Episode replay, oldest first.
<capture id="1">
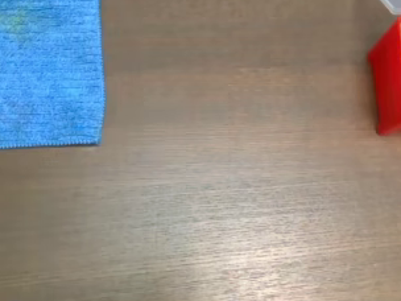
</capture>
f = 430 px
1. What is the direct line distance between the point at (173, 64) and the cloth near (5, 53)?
13.8 cm
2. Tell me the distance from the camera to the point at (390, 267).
34.6 cm
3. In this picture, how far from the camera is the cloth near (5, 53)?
36.5 cm
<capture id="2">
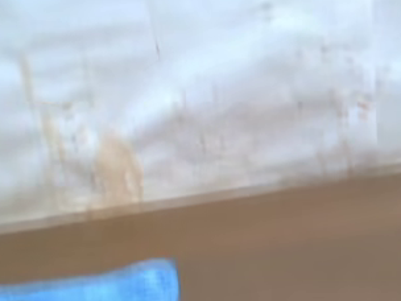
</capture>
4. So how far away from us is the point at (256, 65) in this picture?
59.0 cm
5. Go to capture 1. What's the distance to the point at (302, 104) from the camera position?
37.7 cm
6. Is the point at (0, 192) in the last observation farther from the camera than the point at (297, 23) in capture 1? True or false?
true
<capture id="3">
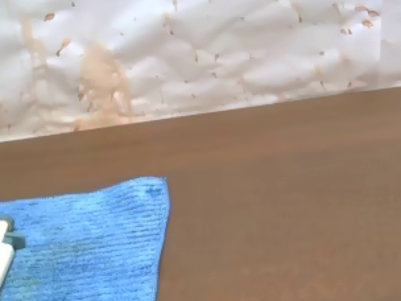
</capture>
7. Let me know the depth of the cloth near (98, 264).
36.4 cm
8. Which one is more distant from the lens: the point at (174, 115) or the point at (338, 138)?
the point at (174, 115)
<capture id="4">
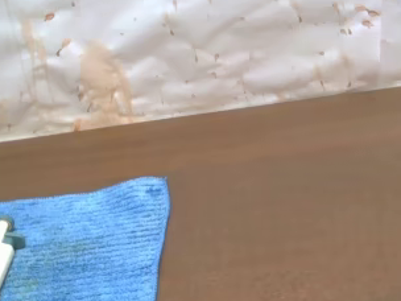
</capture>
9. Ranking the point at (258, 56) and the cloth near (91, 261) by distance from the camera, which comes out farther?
the point at (258, 56)
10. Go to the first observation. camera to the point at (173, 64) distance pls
37.8 cm
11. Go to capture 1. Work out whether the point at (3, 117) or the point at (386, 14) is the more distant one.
the point at (386, 14)
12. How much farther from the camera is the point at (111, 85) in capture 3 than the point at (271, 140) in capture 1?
23.2 cm
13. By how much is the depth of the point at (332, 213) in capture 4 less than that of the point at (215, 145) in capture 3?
14.1 cm
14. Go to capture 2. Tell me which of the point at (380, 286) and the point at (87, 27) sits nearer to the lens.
the point at (380, 286)
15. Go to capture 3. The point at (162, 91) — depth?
60.5 cm
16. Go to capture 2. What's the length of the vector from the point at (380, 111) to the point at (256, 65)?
19.5 cm
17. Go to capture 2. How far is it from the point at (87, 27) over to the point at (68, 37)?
3.0 cm
